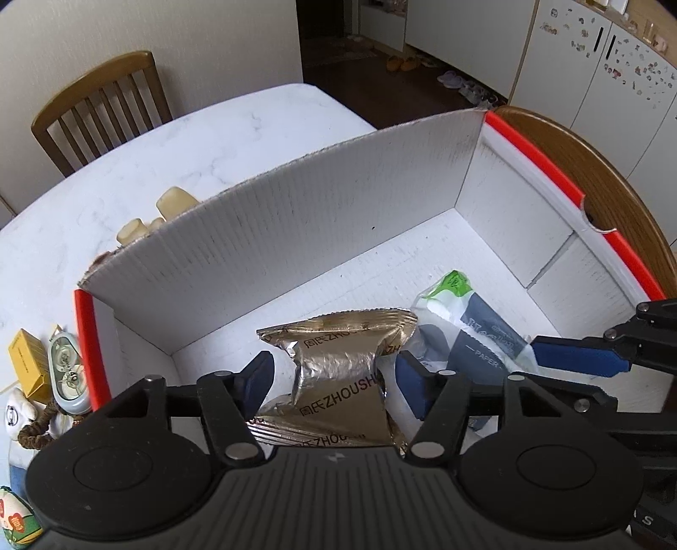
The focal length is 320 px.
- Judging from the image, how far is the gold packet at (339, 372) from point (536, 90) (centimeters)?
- Approx. 189.1 cm.
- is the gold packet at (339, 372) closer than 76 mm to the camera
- Nope.
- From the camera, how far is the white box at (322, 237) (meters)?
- Approx. 0.211 m.
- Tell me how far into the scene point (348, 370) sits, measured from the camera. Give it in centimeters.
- Approx. 16.5 cm.
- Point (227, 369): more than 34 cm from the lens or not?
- Nope.
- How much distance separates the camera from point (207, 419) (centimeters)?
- Approx. 7.2 cm.
